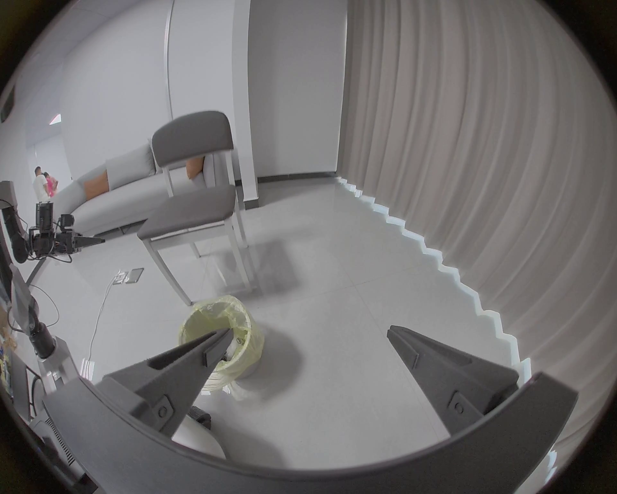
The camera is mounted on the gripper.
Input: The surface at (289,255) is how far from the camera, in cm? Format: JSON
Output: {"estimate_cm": 101.1}
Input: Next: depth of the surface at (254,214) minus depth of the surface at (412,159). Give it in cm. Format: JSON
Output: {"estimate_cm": 36.7}
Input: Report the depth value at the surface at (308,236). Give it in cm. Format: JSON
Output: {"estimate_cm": 116.8}
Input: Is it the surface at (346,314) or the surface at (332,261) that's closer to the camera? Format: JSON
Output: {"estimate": "surface at (346,314)"}
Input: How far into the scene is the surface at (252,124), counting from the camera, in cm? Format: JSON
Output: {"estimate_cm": 157.9}
